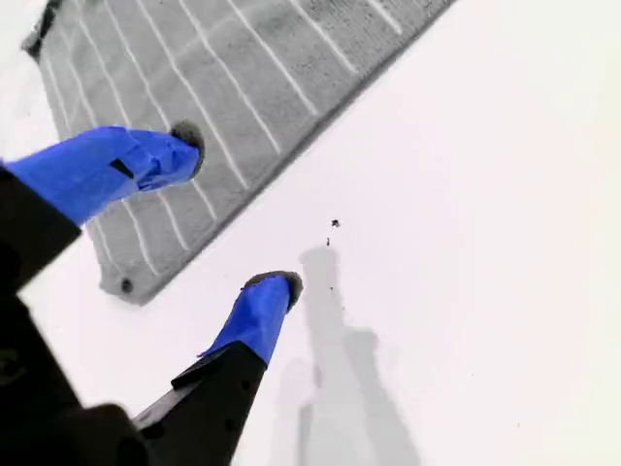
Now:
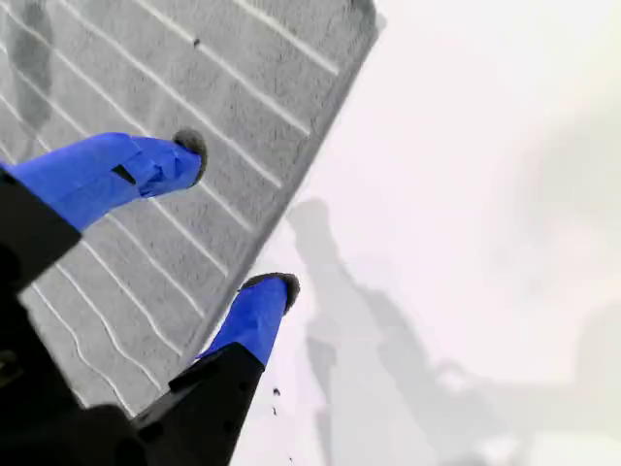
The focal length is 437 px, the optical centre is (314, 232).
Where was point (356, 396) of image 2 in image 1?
[426, 271]
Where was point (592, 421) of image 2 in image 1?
out of view
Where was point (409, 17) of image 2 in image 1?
out of view
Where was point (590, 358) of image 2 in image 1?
out of view
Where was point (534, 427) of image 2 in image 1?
out of view
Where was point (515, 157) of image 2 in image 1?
out of view
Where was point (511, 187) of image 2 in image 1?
out of view
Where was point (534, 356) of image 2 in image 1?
out of view
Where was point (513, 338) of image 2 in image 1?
out of view
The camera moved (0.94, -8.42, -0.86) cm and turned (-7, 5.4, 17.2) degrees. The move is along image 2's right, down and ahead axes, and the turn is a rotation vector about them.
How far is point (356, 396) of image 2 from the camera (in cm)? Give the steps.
In image 1: (426, 271)
Lens distortion: small
With the camera's turn undone = (426, 271) rotated by (7, -5.4, -17.2) degrees = (382, 190)
Disparity in y = 190 - 396 = -206 px
Pixels from centre = 190 - 232 = -42 px
Depth = (focal length * move down - pixels from centre * move ahead) / disparity = (437 * (-8.42) - (-42) * (-0.86)) / (-206) = (-3679.54 - 36.12) / (-206) = -3715.66 / (-206) = 18.0 cm
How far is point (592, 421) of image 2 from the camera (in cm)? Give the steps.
In image 1: out of view, so can't triangulate
Depth ~ 14.0 cm
